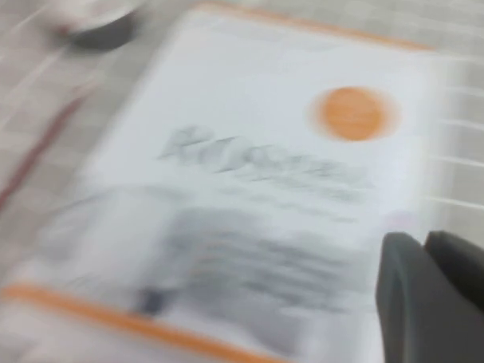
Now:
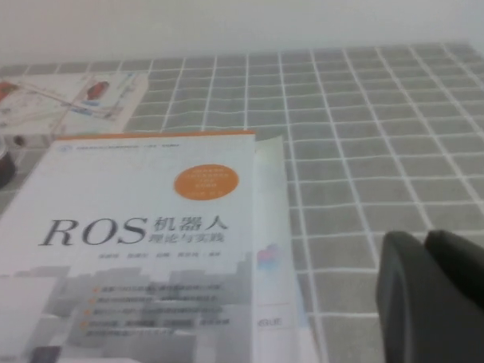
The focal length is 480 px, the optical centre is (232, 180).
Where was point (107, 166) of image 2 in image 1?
[236, 64]
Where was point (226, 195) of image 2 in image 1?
[367, 139]
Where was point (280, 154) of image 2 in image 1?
[440, 82]
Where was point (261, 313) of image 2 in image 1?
hidden
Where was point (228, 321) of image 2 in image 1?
[344, 310]
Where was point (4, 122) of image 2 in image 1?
out of view
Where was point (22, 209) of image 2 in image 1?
[144, 104]
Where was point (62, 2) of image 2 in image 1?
out of view
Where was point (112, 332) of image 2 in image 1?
[225, 289]
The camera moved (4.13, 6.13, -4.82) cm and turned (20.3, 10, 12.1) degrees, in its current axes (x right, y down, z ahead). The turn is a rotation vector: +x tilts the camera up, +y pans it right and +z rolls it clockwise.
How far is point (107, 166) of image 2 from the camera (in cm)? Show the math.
Same point in image 1: (236, 64)
Lens distortion: small
Without the rotation = (236, 64) rotated by (-20.3, -10, -12.1) degrees = (146, 246)
Shift in y = 246 − 166 = 80 px
Pixels from centre = 246 − 180 = 66 px
Depth = (focal length × move down − pixels from centre × move ahead) / shift = (480 × 6.13 − 66 × (-4.82)) / 80 = (2942.4 − (-318.12)) / 80 = 3260.52 / 80 = 40.8 cm
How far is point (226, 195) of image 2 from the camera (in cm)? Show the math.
Same point in image 1: (367, 139)
Lens distortion: small
Without the rotation = (367, 139) rotated by (-20.3, -10, -12.1) degrees = (289, 291)
Shift in y = 291 − 195 = 96 px
Pixels from centre = 291 − 180 = 111 px
Depth = (focal length × move down − pixels from centre × move ahead) / shift = (480 × 6.13 − 111 × (-4.82)) / 96 = (2942.4 − (-535.02)) / 96 = 3477.42 / 96 = 36.2 cm
